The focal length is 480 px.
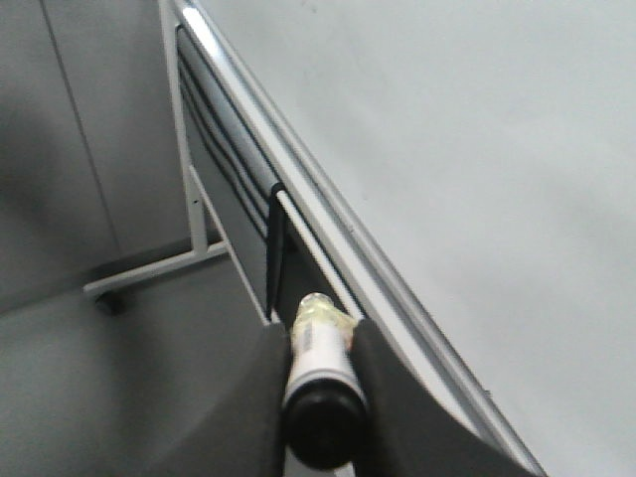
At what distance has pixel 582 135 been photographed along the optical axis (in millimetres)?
195

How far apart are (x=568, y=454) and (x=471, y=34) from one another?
218 millimetres

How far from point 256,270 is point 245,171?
170mm

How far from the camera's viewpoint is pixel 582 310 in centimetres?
22.0

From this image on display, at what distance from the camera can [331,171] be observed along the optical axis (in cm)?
40.7

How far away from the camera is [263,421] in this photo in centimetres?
7.3

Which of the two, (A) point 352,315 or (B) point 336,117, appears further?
(A) point 352,315

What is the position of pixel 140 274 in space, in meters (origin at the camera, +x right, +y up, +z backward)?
(-0.461, -0.118, -1.241)

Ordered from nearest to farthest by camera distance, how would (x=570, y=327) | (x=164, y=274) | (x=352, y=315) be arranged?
1. (x=570, y=327)
2. (x=352, y=315)
3. (x=164, y=274)

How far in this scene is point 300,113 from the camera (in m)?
0.43

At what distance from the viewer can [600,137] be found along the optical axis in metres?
0.19

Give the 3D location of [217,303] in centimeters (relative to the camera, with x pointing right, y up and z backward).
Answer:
(-27.2, -19.5, -126.1)

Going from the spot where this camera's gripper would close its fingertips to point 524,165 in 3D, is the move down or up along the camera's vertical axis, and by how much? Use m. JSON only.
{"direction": "up", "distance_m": 0.061}

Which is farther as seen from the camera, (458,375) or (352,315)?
(352,315)

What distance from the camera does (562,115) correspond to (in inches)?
7.86

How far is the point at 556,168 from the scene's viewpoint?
21.0 centimetres

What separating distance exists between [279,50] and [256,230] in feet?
0.92

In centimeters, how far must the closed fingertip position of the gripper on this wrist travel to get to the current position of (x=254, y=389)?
3.7

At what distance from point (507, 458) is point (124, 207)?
3.671ft

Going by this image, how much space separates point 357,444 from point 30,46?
877 mm

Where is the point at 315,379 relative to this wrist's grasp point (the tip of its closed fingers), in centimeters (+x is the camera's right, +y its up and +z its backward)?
(-0.2, 0.5, 3.2)

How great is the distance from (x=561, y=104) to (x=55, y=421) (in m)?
1.15

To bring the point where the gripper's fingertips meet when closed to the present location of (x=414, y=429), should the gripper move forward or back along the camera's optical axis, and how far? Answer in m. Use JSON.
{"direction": "back", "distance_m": 0.046}

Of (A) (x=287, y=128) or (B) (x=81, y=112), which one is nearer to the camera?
(A) (x=287, y=128)

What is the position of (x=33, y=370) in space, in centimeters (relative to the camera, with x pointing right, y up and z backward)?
(-64.8, -31.8, -110.2)

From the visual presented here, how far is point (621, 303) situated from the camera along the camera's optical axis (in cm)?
20.2

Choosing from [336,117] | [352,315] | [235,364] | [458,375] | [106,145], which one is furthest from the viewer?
[235,364]
